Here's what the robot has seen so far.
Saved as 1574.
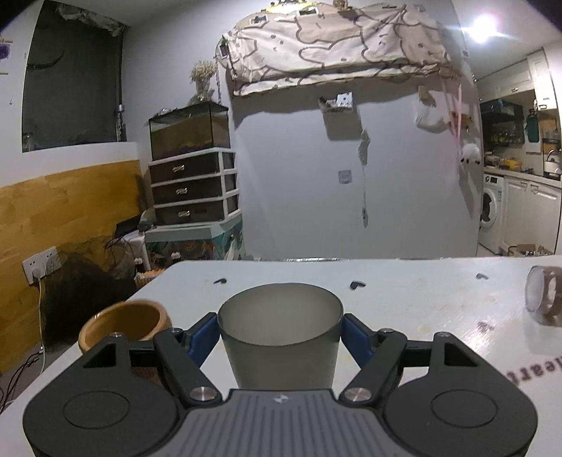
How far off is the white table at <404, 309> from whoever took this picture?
13.3 in
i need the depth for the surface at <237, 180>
44.4 in
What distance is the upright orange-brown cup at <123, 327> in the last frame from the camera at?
6.9 in
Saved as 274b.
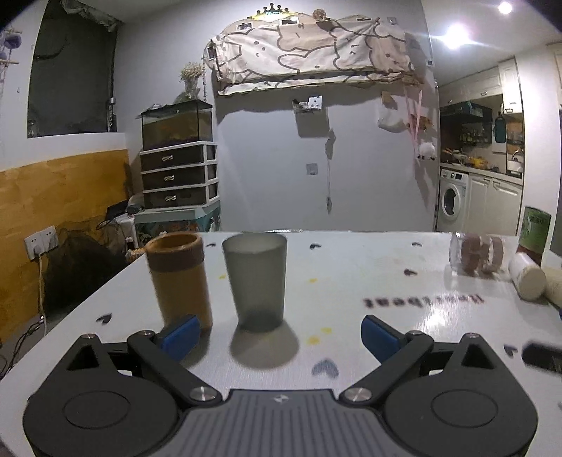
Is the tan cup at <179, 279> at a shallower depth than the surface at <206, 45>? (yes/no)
yes
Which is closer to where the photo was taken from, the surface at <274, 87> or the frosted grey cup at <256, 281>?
the frosted grey cup at <256, 281>
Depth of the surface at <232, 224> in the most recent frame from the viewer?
52.5 in
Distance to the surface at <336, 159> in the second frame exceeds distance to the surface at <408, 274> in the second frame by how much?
28.6 in
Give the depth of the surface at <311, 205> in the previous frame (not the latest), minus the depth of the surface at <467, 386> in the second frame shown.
41.3 in
